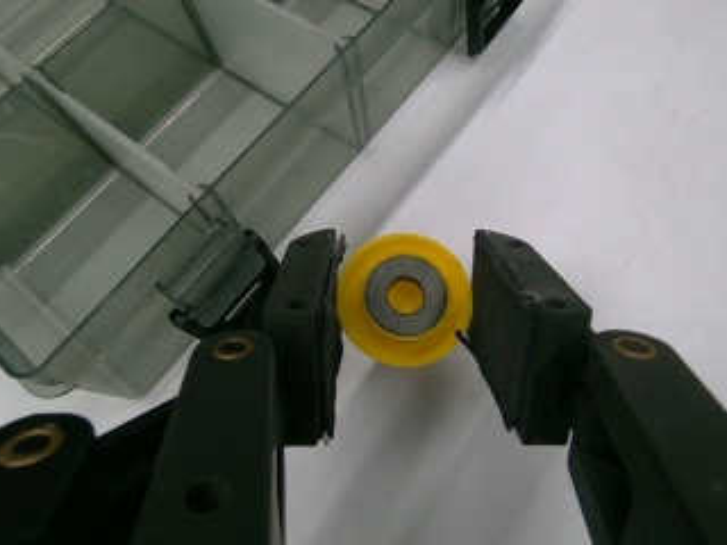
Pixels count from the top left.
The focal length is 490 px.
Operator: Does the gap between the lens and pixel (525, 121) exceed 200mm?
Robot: no
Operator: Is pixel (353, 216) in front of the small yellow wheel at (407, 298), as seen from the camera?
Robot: no
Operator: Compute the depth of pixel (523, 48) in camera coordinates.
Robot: The range from the camera to pixel (523, 48) is 160mm.
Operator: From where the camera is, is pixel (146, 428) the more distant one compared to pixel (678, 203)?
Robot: no
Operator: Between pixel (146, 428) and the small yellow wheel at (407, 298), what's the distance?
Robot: The actual distance between pixel (146, 428) and the small yellow wheel at (407, 298) is close to 50mm.
